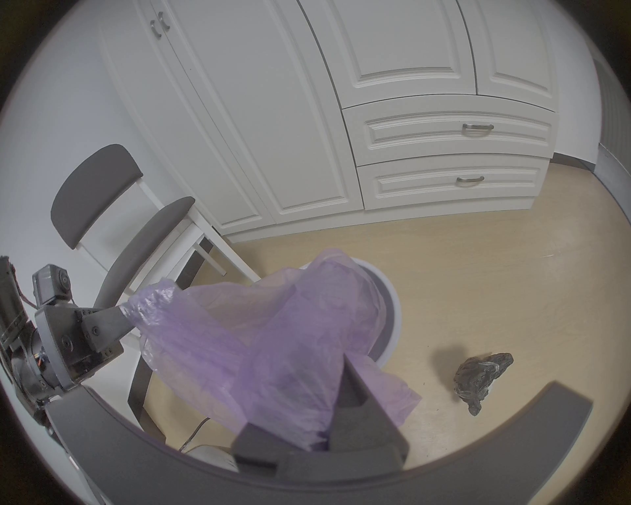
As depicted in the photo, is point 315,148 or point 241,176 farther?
point 241,176

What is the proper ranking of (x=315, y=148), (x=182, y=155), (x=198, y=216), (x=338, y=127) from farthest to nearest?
1. (x=182, y=155)
2. (x=315, y=148)
3. (x=338, y=127)
4. (x=198, y=216)

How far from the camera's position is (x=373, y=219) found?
2.222ft

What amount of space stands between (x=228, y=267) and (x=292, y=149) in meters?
0.670

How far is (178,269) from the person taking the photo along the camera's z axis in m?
0.822

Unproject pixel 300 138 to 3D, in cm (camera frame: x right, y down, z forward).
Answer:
(-4.7, -35.4, 46.9)

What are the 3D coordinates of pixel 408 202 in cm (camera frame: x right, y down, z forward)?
(34.7, -18.8, 57.1)

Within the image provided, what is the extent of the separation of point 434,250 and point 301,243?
53.8 cm

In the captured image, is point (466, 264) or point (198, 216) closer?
point (198, 216)

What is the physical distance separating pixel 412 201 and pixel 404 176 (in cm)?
11.1

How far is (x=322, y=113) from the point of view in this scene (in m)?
0.400

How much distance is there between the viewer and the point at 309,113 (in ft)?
1.327

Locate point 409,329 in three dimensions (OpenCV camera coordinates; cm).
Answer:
(25.0, 20.4, 39.7)

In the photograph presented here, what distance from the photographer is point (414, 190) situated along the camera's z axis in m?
0.533

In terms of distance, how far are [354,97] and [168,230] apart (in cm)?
55.7

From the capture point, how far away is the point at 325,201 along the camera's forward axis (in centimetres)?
64.9

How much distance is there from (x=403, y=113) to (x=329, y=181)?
320 mm

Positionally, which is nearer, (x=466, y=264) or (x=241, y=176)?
(x=466, y=264)

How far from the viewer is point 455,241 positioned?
0.498 metres

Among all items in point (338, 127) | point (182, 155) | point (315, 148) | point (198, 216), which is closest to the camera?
point (198, 216)

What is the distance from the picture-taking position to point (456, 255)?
1.532 feet

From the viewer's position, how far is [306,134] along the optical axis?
457mm

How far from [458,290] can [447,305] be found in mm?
63
